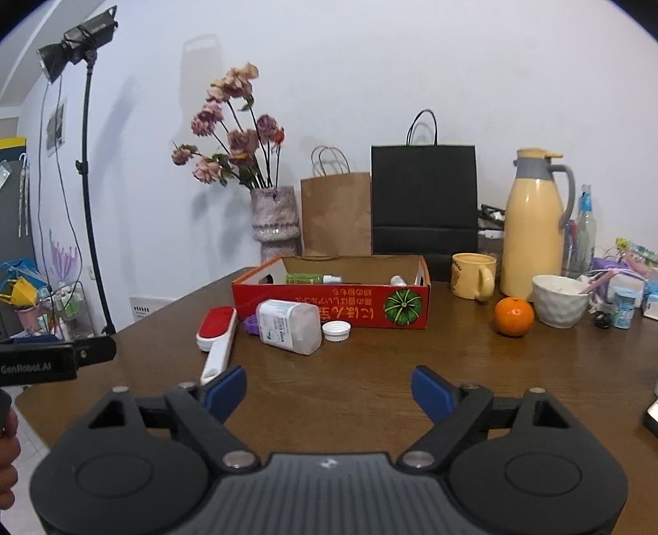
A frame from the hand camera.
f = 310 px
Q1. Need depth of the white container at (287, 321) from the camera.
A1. 39.4 cm.

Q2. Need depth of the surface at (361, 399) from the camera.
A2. 31.2 cm.

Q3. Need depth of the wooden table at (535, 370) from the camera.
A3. 31.6 cm.

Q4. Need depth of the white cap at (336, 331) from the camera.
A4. 44.3 cm.

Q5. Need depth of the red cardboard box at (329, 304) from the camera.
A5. 48.0 cm.

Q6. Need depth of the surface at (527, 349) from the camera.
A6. 36.5 cm.

